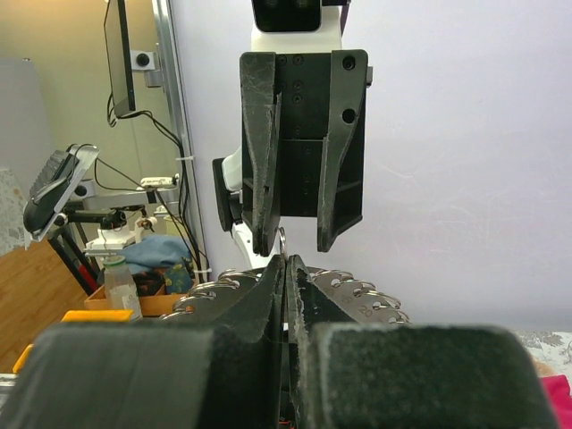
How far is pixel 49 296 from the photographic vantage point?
6.654ft

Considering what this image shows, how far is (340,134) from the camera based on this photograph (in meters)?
0.186

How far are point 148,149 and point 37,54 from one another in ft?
2.983

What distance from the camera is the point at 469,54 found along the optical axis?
2.068 ft

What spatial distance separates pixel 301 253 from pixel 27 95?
243.3 cm

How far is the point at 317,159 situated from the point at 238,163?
1.082ft

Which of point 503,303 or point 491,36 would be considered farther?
point 503,303

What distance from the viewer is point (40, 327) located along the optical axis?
6.261 feet

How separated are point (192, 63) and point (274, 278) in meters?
0.695

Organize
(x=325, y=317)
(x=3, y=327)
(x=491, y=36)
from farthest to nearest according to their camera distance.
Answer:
(x=3, y=327) > (x=491, y=36) > (x=325, y=317)

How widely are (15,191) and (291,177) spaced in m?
2.382

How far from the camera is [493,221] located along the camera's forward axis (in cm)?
70.9

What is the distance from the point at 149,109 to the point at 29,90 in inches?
84.10

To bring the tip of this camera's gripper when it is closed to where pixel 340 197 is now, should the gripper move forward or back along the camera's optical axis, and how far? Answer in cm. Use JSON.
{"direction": "forward", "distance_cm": 6.4}

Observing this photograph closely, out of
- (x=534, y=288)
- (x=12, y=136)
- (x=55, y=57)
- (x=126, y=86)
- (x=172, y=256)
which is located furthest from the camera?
(x=55, y=57)

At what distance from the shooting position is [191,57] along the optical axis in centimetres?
69.3

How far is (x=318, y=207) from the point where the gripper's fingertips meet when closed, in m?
0.031

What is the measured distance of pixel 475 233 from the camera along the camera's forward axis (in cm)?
72.1

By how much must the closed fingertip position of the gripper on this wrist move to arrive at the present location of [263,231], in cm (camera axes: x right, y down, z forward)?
(-1.1, -1.3, 1.0)

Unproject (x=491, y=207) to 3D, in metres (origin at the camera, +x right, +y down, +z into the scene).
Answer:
(0.409, -0.022, 0.702)

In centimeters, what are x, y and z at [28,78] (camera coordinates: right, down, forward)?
(-172.9, -93.0, 229.1)

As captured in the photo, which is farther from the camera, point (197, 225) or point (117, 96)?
point (197, 225)

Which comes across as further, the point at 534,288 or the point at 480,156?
the point at 534,288

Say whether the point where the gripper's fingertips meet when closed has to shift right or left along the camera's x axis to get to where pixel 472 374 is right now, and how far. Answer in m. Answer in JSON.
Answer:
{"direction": "right", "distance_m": 0.017}

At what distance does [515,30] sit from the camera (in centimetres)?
60.9

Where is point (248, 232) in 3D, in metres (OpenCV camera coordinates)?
(-0.064, 0.023, 0.561)

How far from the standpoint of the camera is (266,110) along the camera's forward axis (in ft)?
0.635
